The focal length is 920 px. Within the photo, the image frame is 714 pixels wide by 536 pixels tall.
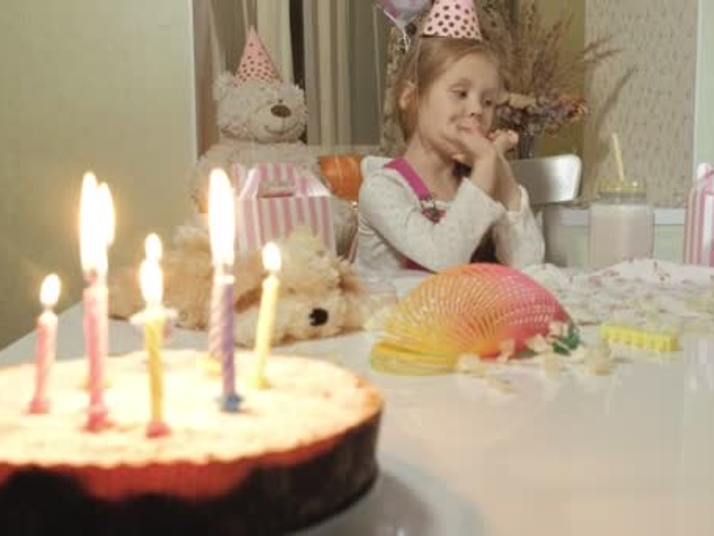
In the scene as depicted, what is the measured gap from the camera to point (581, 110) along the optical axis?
2176 millimetres

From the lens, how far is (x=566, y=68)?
2.28 m

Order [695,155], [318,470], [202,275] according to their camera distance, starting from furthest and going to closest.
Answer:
1. [695,155]
2. [202,275]
3. [318,470]

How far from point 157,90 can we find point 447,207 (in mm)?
863

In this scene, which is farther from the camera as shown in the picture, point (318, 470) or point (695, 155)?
point (695, 155)

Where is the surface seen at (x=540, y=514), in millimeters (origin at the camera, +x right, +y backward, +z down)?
(88, -435, 118)

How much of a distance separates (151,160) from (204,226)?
116 centimetres

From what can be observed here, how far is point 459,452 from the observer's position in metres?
0.54

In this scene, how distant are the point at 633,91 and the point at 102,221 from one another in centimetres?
200

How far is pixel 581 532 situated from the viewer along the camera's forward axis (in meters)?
0.42

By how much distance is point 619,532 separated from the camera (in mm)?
416

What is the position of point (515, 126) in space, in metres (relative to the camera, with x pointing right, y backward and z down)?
(0.38, -2.19, -0.34)

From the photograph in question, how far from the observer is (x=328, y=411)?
418 mm

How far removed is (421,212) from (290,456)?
1.22 m

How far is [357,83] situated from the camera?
2320 millimetres

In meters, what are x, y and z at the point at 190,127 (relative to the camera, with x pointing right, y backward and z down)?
(-0.38, -2.13, -0.32)

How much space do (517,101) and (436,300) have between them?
142 cm

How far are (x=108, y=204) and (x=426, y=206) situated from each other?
113cm

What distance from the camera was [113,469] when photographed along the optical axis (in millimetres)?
345

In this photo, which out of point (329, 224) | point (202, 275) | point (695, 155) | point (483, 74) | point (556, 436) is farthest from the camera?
point (695, 155)

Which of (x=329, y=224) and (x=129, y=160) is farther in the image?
(x=129, y=160)

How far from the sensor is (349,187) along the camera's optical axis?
77.8 inches

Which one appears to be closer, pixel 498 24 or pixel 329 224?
pixel 329 224
